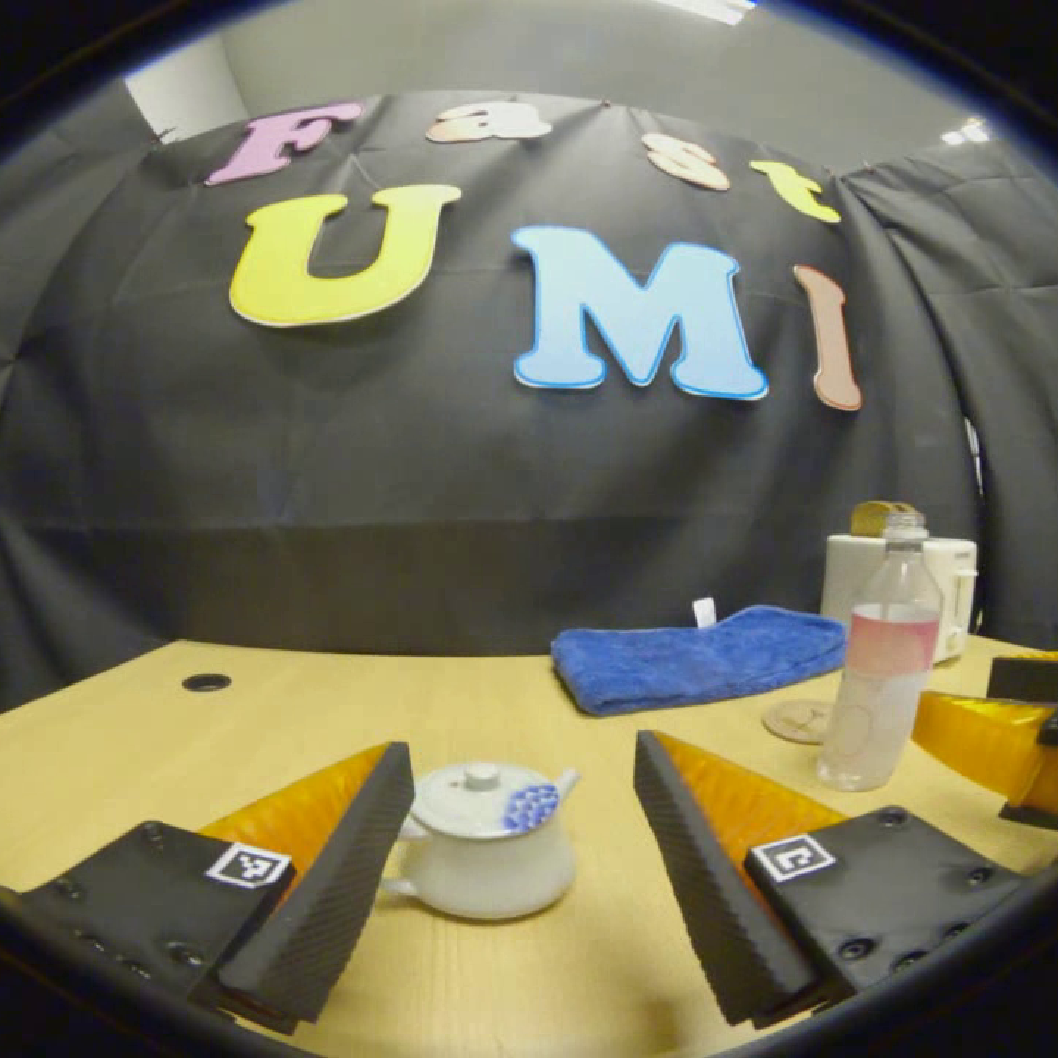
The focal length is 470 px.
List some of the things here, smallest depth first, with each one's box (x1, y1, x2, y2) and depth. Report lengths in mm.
- white ceramic teapot: [381, 763, 579, 920], 149 mm
- clear plastic bottle: [817, 513, 943, 791], 208 mm
- round wooden coaster: [763, 701, 829, 744], 341 mm
- blue towel: [551, 605, 846, 716], 498 mm
- yellow letter U: [229, 185, 461, 328], 528 mm
- blue letter M: [511, 226, 769, 400], 598 mm
- brown letter I: [792, 266, 861, 411], 641 mm

